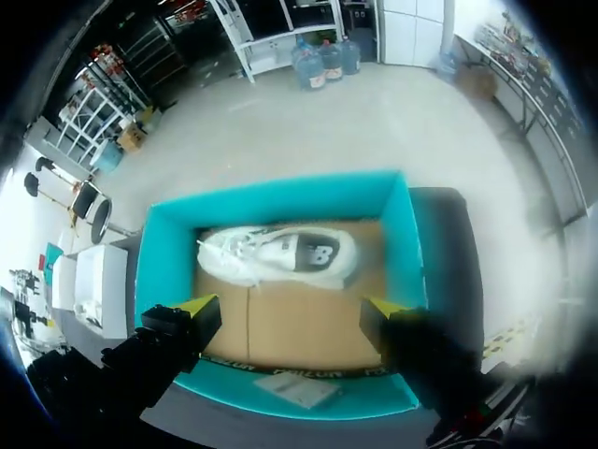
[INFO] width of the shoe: 0.07 m.
